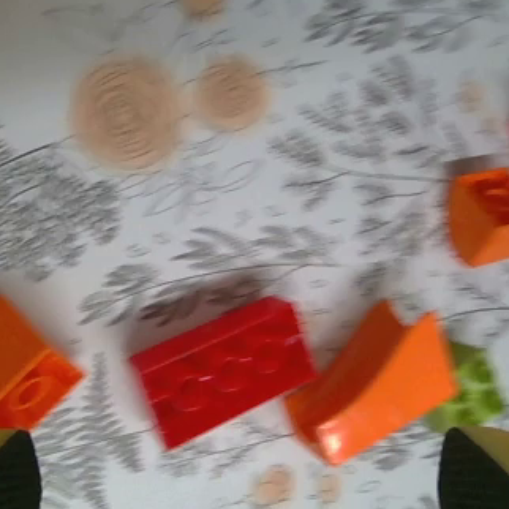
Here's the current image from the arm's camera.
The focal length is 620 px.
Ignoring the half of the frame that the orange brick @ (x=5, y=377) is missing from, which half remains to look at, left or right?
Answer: left
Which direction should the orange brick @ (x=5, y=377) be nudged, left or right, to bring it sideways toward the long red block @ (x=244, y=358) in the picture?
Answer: right
